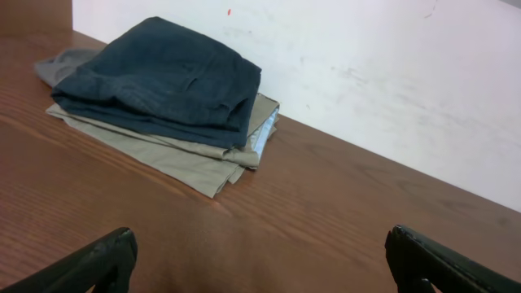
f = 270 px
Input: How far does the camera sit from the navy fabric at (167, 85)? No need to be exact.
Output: In camera coordinates, the navy fabric at (167, 85) has a depth of 0.41 m.
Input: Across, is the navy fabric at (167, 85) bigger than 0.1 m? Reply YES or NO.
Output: YES
